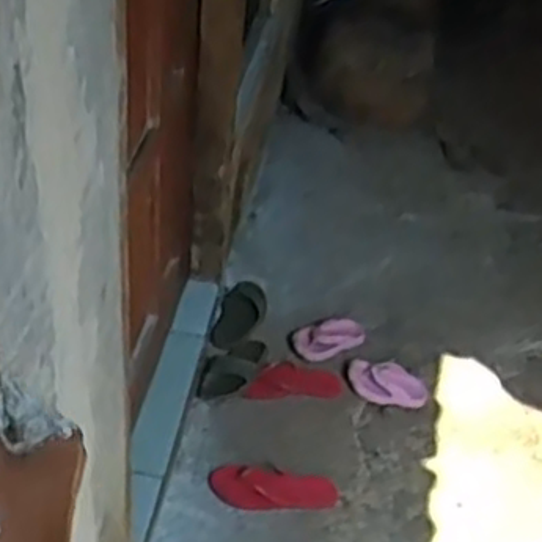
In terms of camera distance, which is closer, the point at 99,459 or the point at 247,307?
the point at 99,459

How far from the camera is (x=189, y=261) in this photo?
2.26 m

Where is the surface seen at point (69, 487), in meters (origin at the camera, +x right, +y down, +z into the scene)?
(-0.106, 0.115, 0.514)

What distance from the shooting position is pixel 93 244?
1.06 meters

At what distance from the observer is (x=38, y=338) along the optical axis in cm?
90.8

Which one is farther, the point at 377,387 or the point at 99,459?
the point at 377,387

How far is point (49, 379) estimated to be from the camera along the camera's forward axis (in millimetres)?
956

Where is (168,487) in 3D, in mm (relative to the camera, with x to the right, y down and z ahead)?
(-197, 418, 1874)

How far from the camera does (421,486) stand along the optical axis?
207.1 centimetres

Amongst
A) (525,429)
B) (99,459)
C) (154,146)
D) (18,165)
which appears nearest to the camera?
(18,165)

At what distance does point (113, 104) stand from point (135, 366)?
99.7 centimetres

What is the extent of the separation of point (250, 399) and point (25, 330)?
4.000 feet

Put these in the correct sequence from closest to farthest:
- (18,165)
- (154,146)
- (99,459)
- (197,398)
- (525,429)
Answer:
(18,165), (99,459), (154,146), (197,398), (525,429)

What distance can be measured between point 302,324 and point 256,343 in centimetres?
21.3

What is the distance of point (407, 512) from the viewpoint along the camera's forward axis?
201.6cm

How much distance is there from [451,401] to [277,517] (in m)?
0.63

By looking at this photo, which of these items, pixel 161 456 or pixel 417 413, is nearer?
pixel 161 456

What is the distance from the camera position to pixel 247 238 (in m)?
2.57

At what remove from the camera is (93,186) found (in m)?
1.02

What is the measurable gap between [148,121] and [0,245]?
0.97 m

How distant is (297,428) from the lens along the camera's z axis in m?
2.06

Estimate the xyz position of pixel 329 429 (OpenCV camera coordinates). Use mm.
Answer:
(124, 337, 2077)

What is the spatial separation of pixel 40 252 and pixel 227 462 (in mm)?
1178
